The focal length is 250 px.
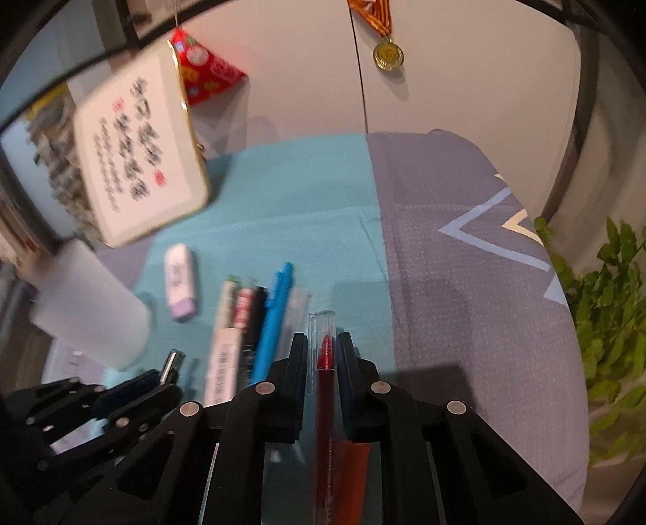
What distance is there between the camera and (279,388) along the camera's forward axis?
0.079m

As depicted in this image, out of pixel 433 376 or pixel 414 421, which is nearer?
pixel 414 421

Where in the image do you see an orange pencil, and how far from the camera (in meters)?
(351, 476), 0.097 meters

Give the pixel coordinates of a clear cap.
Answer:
[324, 351]

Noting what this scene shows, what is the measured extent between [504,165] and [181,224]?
0.675 meters

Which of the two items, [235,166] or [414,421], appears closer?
[414,421]

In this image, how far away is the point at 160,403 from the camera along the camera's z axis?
0.358 feet

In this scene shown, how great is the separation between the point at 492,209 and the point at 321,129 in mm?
425

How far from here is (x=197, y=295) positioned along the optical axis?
0.639 feet

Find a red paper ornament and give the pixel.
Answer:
(206, 72)

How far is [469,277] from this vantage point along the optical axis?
16.0cm

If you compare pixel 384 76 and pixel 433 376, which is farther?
pixel 384 76

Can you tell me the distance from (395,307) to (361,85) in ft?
1.528

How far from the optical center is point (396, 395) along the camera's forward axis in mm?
74

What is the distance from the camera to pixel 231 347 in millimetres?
143

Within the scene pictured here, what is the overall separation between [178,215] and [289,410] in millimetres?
279

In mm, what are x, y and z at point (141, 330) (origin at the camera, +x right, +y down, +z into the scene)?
(-151, 46, 166)

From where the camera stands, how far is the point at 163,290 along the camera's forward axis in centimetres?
20.8

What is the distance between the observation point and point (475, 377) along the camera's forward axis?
0.397 ft

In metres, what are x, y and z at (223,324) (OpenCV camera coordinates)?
(-0.069, 0.034, 0.164)
